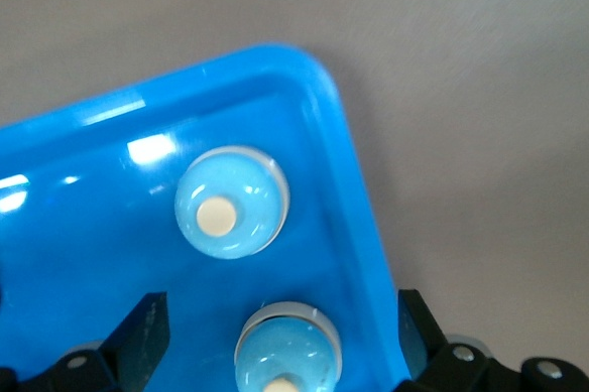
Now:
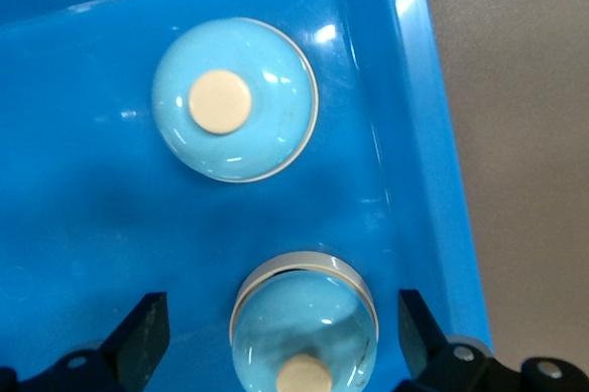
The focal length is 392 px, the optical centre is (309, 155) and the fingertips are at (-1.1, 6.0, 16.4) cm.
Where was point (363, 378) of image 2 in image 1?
out of view
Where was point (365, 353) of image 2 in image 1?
[325, 377]
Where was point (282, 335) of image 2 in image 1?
[267, 364]
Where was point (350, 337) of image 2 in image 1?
[315, 365]
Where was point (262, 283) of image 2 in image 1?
[257, 325]
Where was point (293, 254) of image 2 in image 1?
[280, 304]
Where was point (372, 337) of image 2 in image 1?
[333, 364]
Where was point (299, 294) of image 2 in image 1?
[281, 335]
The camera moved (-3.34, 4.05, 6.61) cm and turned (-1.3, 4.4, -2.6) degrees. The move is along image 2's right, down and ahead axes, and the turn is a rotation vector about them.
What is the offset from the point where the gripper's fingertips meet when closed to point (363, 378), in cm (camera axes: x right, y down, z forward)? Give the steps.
In image 1: out of view, so can't triangulate
Depth by eye: about 14.6 cm
Right of the camera = (x - centre x) * depth / focal length = (363 - 309) * 14.6 / 392 = 2.0 cm
Down from the camera = (y - centre y) * depth / focal length = (378 - 155) * 14.6 / 392 = 8.3 cm
Offset = (right, down, depth) - fingertips = (2.0, 8.3, 14.6) - (-1.1, 6.0, 16.4) = (3.1, 2.3, -1.8) cm
If I closed now, would that point be between the fingertips? no
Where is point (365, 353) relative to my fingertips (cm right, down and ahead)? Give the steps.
In image 1: (325, 377)
Lens distortion: small
With the camera's turn undone = (325, 377) rotated by (1.3, -4.4, 2.6) degrees = (285, 365)
Parallax in x = 285 - 365 = -80 px
Pixels from centre = 285 - 309 = -24 px
Depth = (focal length * move right - pixels from centre * move ahead) / parallax = (392 * (-3.34) - (-24) * 6.61) / (-80) = (-1309.28 - (-158.64)) / (-80) = -1150.64 / (-80) = 14.4 cm
Right of the camera = (x - centre x) * depth / focal length = (365 - 309) * 14.4 / 392 = 2.1 cm
Down from the camera = (y - centre y) * depth / focal length = (353 - 155) * 14.4 / 392 = 7.3 cm
Offset = (right, down, depth) - fingertips = (2.1, 7.3, 14.4) - (-1.1, 6.0, 16.4) = (3.2, 1.3, -2.0) cm
If I closed now, would that point be between the fingertips? maybe
